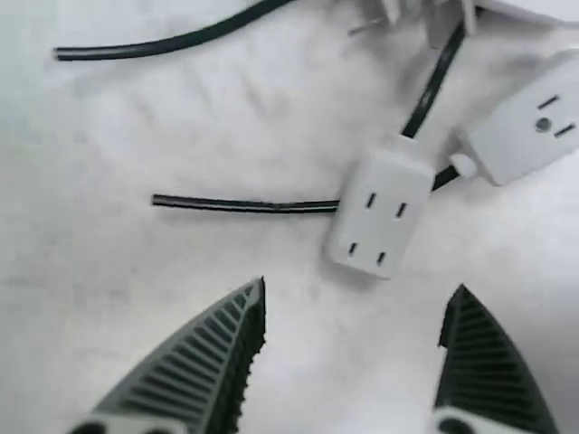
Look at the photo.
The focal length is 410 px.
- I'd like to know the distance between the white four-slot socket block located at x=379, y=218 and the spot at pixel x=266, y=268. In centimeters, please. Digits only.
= 6.1
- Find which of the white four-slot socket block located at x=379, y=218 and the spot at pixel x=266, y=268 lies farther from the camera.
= spot at pixel x=266, y=268
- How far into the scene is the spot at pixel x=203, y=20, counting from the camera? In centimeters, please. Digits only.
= 16.4
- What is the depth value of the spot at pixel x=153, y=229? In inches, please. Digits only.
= 7.5
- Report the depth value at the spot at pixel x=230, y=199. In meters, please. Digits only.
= 0.184
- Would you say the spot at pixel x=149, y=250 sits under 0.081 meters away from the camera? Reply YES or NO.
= NO
